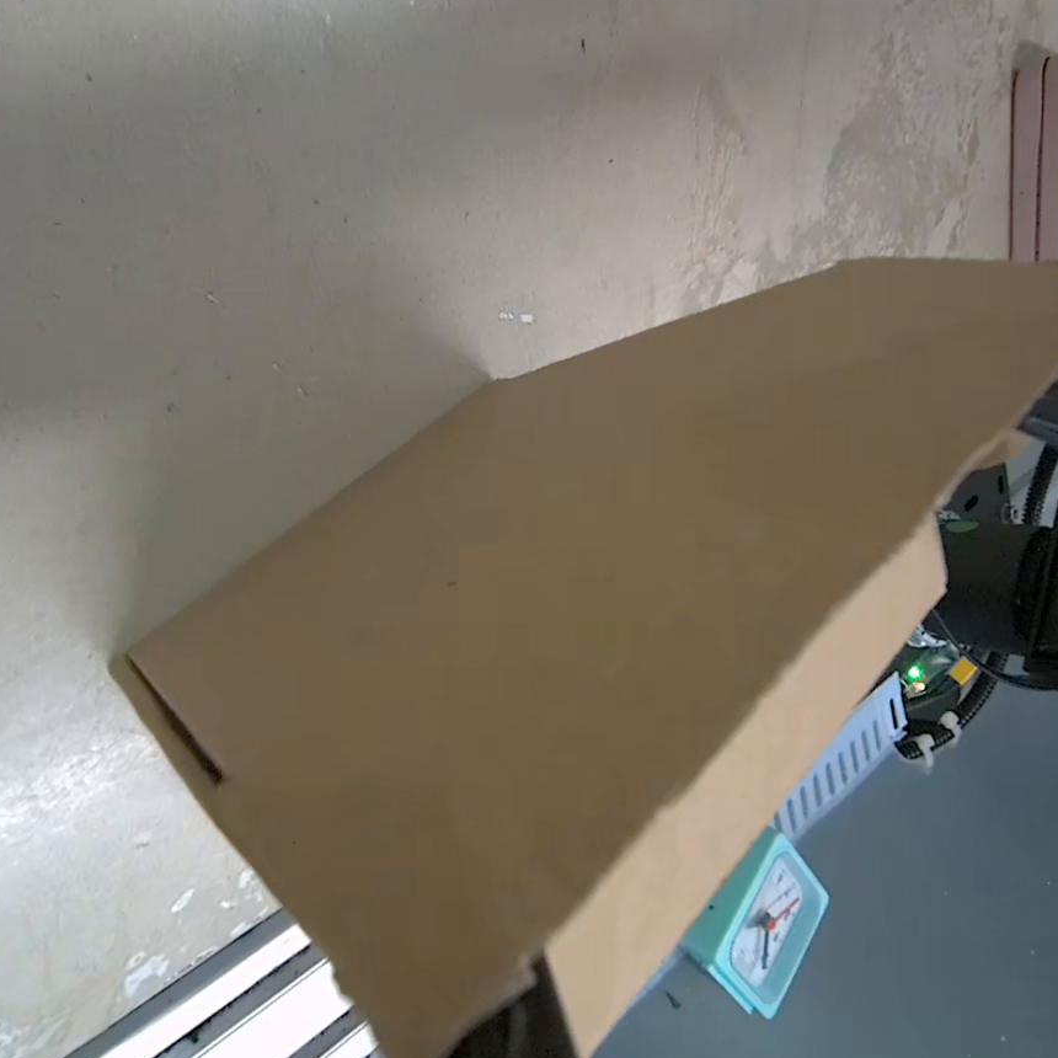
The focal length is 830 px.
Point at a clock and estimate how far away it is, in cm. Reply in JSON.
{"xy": [747, 940], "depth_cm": 35.9}
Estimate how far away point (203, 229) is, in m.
0.24
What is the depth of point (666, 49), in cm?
33.7
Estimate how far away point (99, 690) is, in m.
0.23
